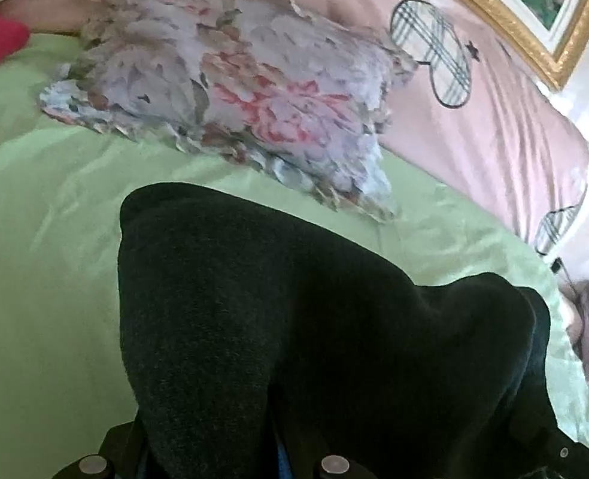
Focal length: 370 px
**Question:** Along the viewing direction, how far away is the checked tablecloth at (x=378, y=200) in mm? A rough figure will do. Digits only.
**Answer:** Not in the image

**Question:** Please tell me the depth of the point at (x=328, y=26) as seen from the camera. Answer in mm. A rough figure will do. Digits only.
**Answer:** 447

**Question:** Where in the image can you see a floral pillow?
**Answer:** (x=233, y=82)

